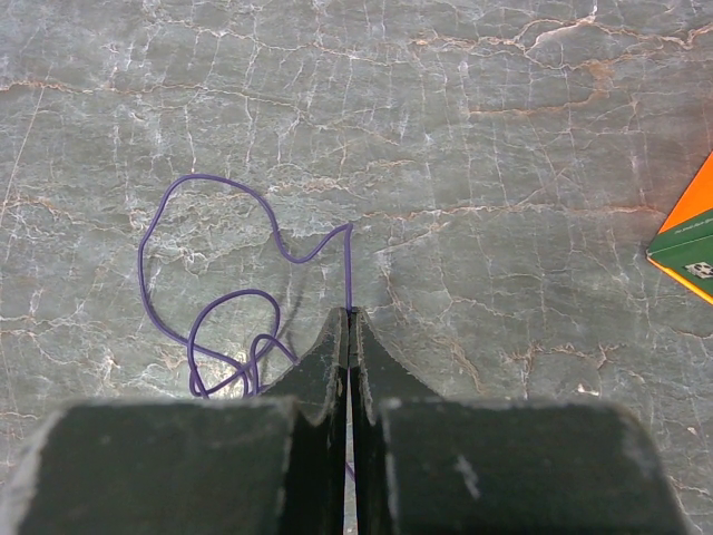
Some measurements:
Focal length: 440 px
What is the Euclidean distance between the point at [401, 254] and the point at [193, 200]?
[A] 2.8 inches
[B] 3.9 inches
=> [B]
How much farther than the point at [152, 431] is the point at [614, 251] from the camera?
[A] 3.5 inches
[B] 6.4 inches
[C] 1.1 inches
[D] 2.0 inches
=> [B]
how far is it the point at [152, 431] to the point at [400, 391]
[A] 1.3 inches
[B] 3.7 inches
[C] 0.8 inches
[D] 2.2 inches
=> [D]
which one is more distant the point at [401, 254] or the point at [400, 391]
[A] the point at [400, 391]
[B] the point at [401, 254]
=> [B]
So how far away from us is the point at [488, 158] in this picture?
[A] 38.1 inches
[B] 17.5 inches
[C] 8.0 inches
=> [C]
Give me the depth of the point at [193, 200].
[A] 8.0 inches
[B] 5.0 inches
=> [A]
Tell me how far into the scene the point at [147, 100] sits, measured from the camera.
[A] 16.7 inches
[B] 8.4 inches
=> [B]
